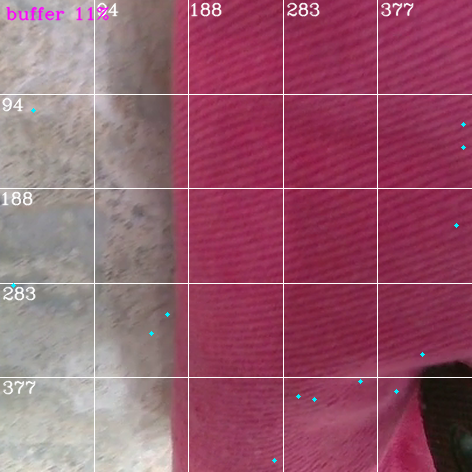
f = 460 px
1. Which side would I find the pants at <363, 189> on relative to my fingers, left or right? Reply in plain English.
Right, that's it.
